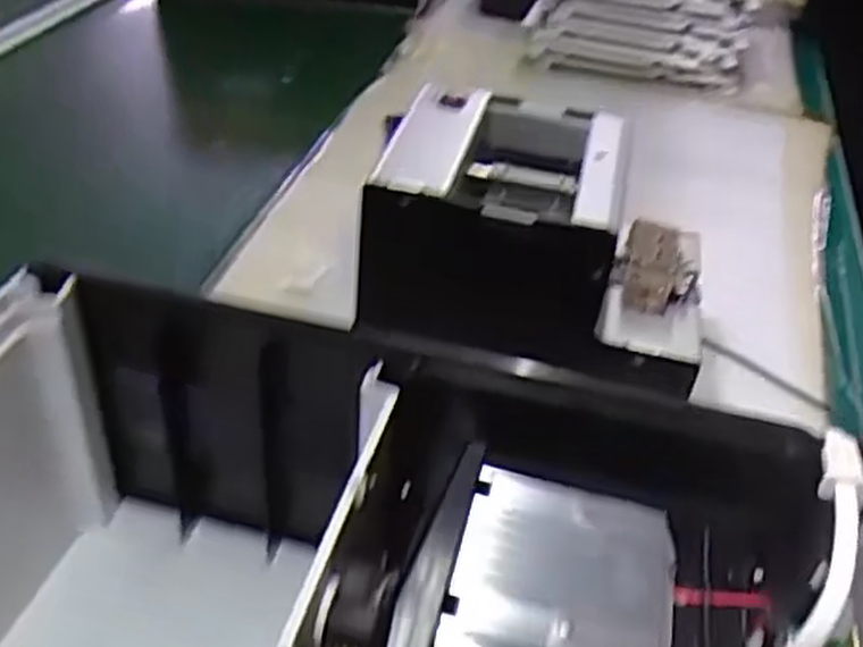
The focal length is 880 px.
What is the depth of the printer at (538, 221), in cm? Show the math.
Edges: (362, 197), (700, 268)
Actual size ≈ 19.2 cm
Size in pixels = √((700 - 362)² + (268 - 197)²) = 345 px
Distance from the camera = focal length × actual size / size in pixels = 880 × 19.2 / 345 = 49.0 cm
